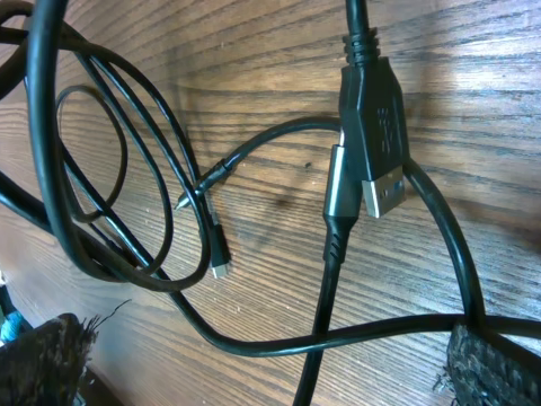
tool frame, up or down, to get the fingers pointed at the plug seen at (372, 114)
up

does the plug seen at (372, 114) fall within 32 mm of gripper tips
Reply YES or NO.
NO

